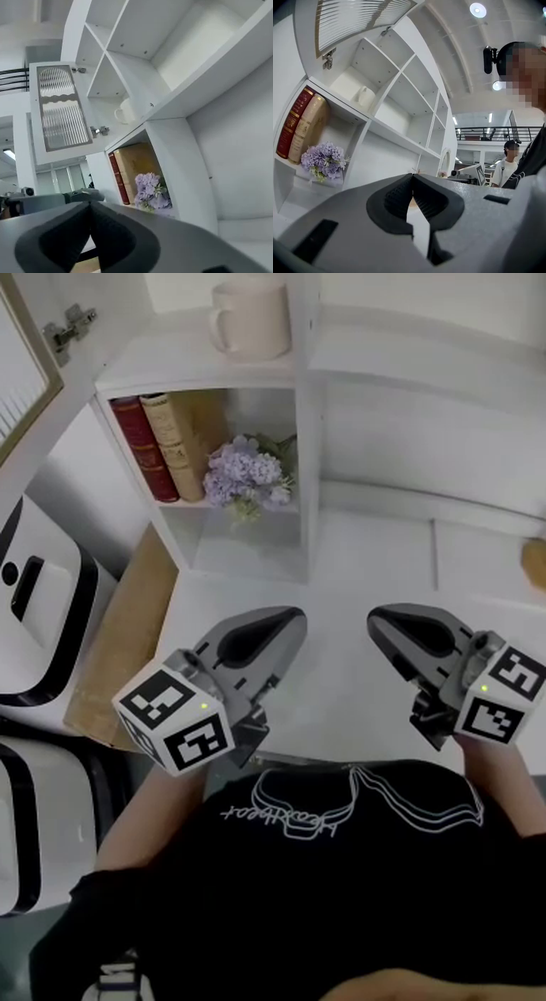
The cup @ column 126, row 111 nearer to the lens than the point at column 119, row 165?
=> yes
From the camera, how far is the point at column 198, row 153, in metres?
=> 0.438 metres
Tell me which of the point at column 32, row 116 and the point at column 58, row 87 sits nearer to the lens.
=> the point at column 32, row 116
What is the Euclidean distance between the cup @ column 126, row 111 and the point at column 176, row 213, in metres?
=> 0.327 metres
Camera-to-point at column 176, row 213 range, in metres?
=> 0.284 metres
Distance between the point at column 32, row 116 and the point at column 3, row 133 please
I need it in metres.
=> 2.533 metres
